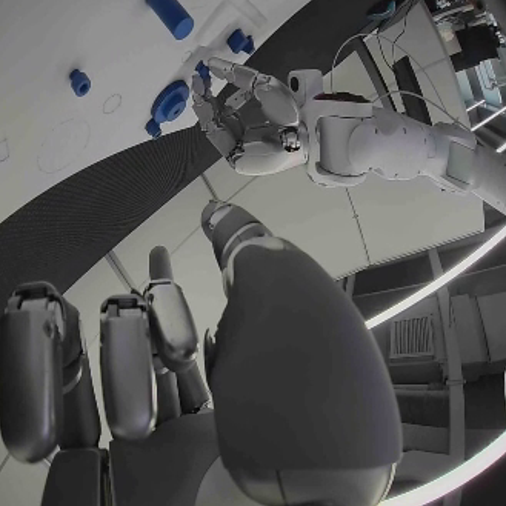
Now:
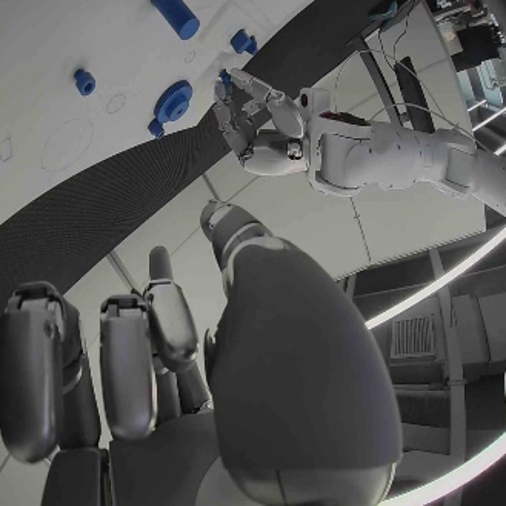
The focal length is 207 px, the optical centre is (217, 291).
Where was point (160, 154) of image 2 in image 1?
[158, 154]
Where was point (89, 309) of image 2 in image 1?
[89, 310]
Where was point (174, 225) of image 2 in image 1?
[173, 225]
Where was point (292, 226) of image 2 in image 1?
[291, 227]
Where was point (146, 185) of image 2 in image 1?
[145, 185]
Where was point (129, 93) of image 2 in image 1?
[126, 93]
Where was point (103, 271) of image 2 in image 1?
[102, 271]
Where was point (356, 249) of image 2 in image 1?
[354, 251]
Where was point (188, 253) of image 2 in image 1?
[187, 252]
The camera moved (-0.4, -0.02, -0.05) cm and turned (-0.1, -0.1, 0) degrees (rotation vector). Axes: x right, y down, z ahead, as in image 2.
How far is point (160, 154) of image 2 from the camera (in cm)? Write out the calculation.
Match in image 1: (158, 154)
Lens distortion: too large to triangulate
Depth: about 43.7 cm
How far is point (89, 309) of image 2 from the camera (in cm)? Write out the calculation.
Match in image 1: (89, 310)
Lens distortion: too large to triangulate
Depth: about 114.9 cm
